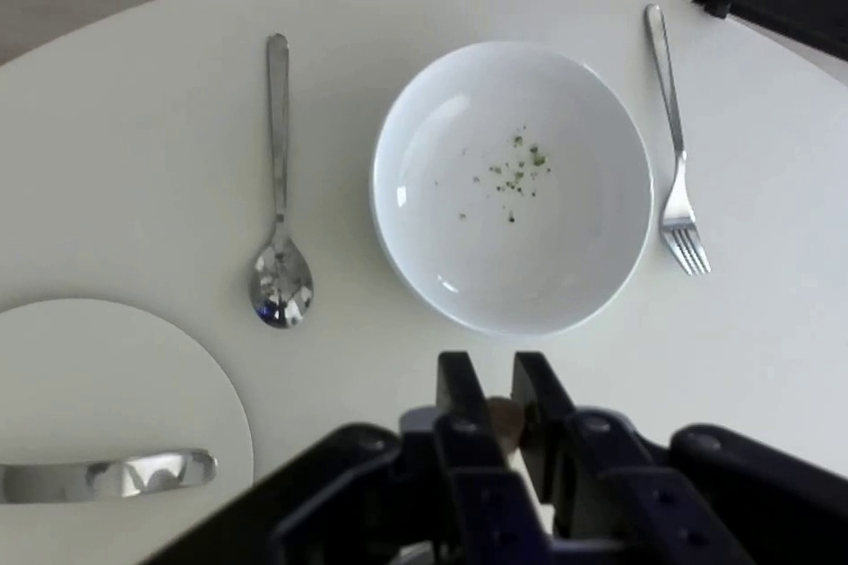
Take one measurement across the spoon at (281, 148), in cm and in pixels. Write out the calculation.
Physical size ≈ 18.8 cm
Edge pixels: (281, 34), (281, 328)
Size in the image = 328 − 34 = 294 px
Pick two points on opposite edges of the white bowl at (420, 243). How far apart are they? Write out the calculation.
Physical size ≈ 18.0 cm
Edge pixels: (408, 85), (616, 294)
Size in the image = √((616 − 408)² + (294 − 85)²) = 295 px
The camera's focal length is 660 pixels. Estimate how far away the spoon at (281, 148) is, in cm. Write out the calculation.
Depth = focal length × physical size ÷ size in the image = 660 × 18.8 ÷ 294 = 42.2 cm
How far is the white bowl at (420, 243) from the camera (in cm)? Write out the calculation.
Depth = focal length × physical size ÷ size in the image = 660 × 18.0 ÷ 295 = 40.3 cm
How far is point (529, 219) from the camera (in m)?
0.445
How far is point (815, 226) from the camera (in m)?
0.496
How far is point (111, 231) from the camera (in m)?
0.403
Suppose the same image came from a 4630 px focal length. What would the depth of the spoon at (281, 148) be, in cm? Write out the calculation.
Depth = focal length × physical size ÷ size in the image = 4630 × 18.8 ÷ 294 = 296.1 cm
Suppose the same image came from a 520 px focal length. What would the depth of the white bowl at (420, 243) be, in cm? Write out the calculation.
Depth = focal length × physical size ÷ size in the image = 520 × 18.0 ÷ 295 = 31.7 cm
